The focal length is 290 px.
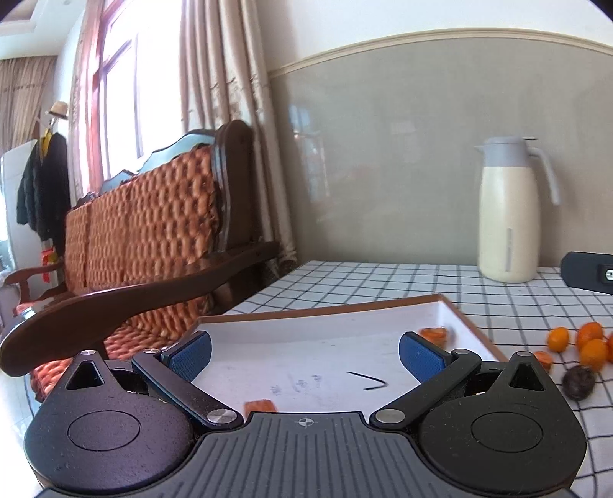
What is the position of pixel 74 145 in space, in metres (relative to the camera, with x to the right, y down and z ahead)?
(-1.514, -0.782, 1.280)

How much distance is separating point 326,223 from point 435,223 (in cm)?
28.1

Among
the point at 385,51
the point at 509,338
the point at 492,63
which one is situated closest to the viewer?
the point at 509,338

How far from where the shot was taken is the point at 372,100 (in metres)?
0.59

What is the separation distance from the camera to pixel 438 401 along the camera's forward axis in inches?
2.55

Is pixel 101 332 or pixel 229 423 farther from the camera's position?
pixel 101 332

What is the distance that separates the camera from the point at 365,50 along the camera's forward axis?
0.55 meters

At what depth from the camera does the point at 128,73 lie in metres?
1.15

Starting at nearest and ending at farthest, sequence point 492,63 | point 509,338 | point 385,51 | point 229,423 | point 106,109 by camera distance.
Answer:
1. point 229,423
2. point 509,338
3. point 492,63
4. point 385,51
5. point 106,109

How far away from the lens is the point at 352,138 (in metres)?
0.65

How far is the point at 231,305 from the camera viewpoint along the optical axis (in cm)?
63.8

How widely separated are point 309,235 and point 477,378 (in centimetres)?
71.3

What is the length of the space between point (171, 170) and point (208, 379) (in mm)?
655

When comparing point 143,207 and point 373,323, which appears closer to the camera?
point 373,323

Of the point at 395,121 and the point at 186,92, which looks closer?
the point at 395,121

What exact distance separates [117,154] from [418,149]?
1.68 meters

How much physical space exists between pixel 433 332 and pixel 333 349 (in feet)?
0.40

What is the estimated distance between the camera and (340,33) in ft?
1.89

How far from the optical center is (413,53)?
0.51 meters

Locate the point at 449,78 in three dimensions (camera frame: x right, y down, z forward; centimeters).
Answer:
(32.6, -42.5, 48.7)

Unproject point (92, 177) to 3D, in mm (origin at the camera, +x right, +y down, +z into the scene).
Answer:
(-1381, -571, 1400)

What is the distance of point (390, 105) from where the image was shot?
576mm

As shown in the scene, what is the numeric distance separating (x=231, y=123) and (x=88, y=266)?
1041 millimetres
